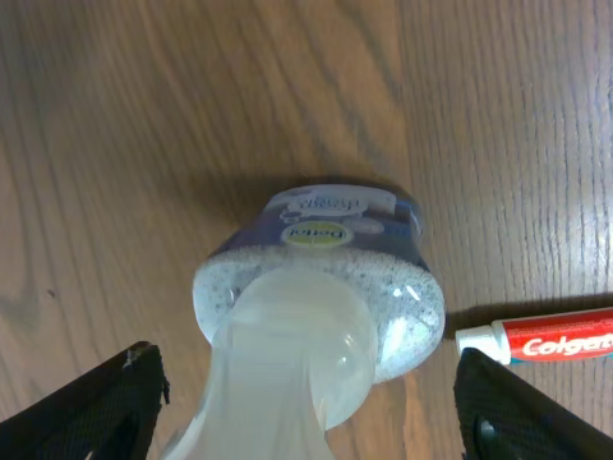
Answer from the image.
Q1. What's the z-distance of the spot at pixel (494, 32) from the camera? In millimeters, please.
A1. 180 mm

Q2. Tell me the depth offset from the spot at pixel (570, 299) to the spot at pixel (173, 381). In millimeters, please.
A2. 70 mm

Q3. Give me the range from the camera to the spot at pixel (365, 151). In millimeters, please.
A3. 207 mm

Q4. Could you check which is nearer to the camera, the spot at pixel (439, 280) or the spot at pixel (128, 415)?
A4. the spot at pixel (128, 415)

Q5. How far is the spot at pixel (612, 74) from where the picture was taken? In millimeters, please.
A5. 177 mm

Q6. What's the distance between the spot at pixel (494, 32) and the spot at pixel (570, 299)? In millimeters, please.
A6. 137 mm

